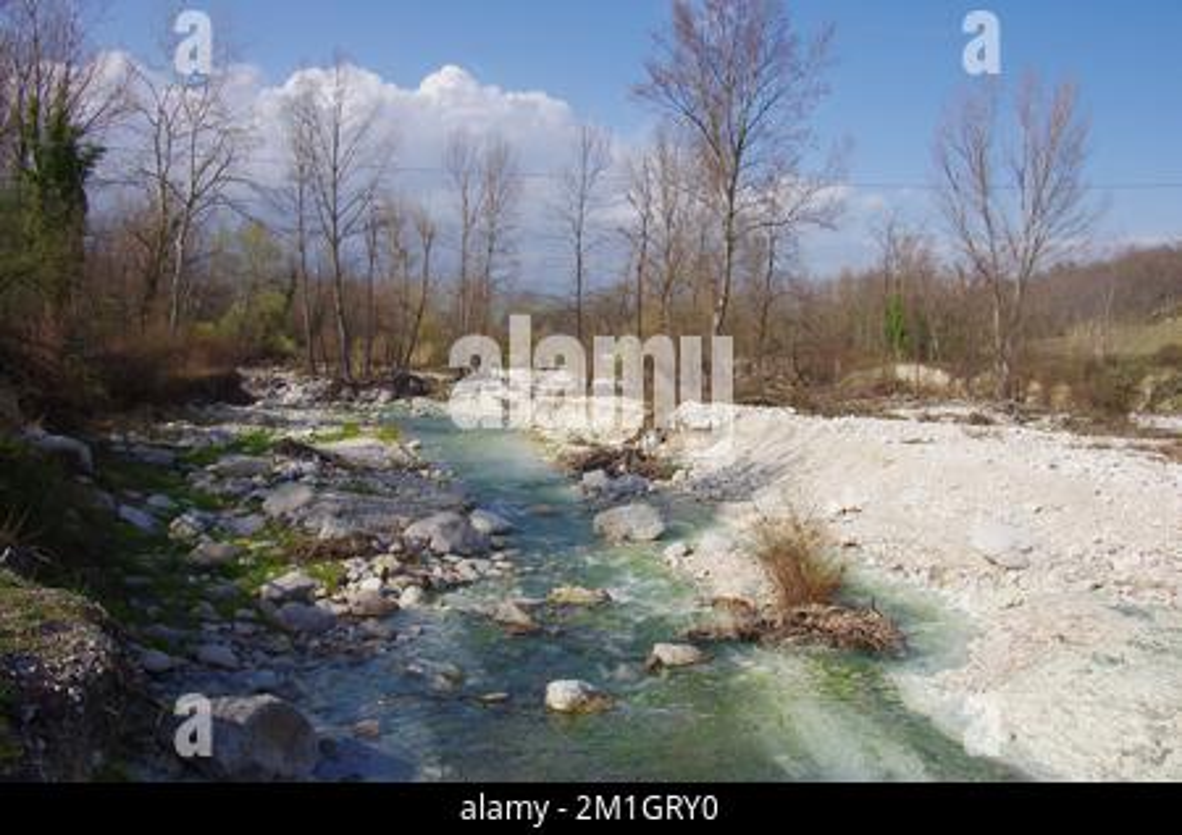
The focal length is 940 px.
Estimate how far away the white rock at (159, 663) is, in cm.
702.1
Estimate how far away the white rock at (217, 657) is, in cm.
749.2
